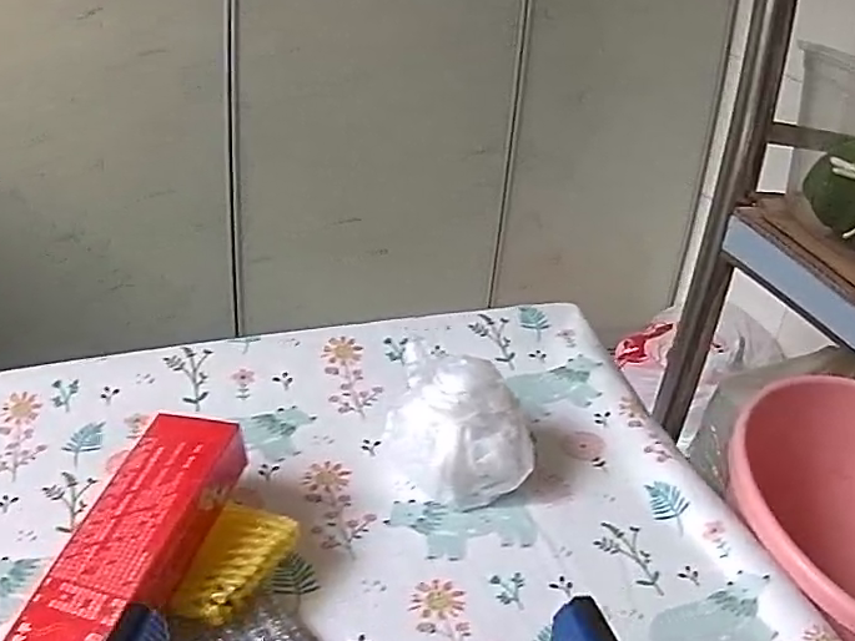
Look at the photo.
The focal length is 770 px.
For someone looking through this camera's viewfinder, is the red box at (122, 558) on their left or right?
left
If the left half of the photo were blacked out, could you still see the yellow scrubber?
no
If a scanner swept across the photo starting from its right edge, which would it reach first, the white plastic bag ball or the yellow scrubber?
the white plastic bag ball
Where, left or right, would the red box at (122, 558) be in a left-right mirrored copy of the picture?
right
